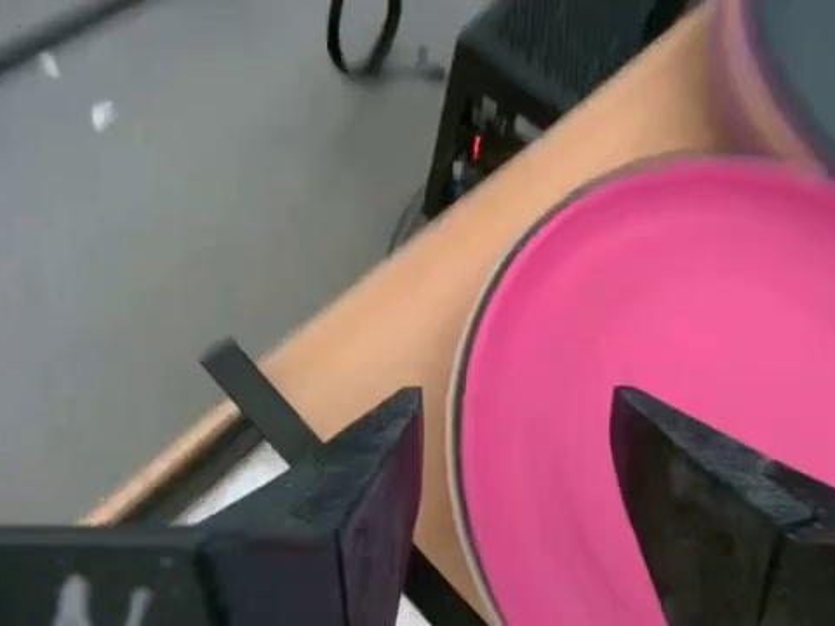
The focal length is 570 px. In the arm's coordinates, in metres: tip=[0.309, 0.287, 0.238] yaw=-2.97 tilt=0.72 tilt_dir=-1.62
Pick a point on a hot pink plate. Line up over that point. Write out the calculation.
Hot pink plate: at (722, 286)
Spot straight below the gripper: (464, 455)
Offset right in the picture ≈ 0.111 m
Offset up in the picture ≈ 0.072 m
Picture right, in the arm's axes = (cos(yaw), sin(yaw)) = (cos(-2.97), sin(-2.97)) = (-0.985, -0.171)
Picture up, in the arm's axes = (-sin(yaw), cos(yaw)) = (0.171, -0.985)
Move = offset right × picture right + offset up × picture up = 0.111 × (-0.985, -0.171) + 0.072 × (0.171, -0.985) = (-0.097, -0.090) m
New position = tip + move = (0.309, 0.287) + (-0.097, -0.090) = (0.212, 0.197) m
Distance to move = √((-0.097)² + (-0.090)²) = 0.132 m
Lined up already (within 0.02 m)? 0.132 ≥ 0.02, so no
